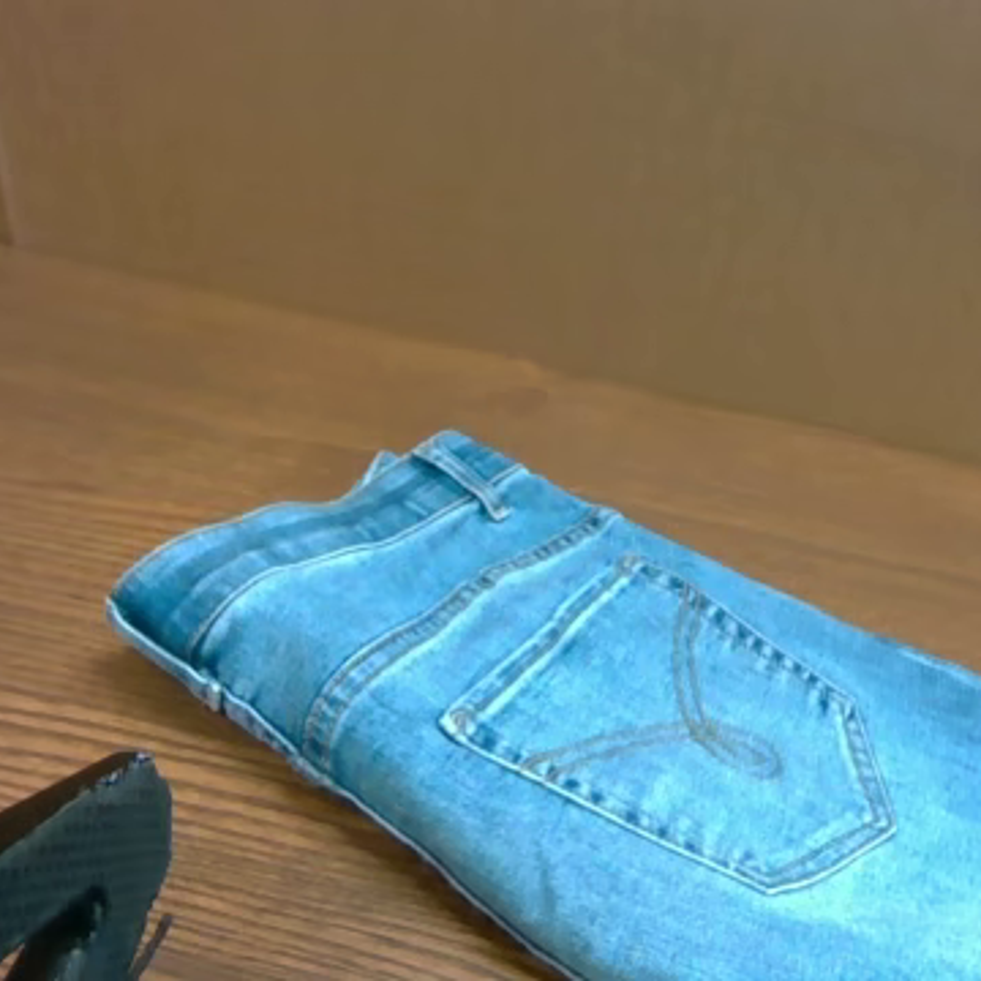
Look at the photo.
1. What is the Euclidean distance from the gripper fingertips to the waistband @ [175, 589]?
roughly 24.3 cm
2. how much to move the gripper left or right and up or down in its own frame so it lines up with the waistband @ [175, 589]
left by 14.0 cm; down by 8.7 cm
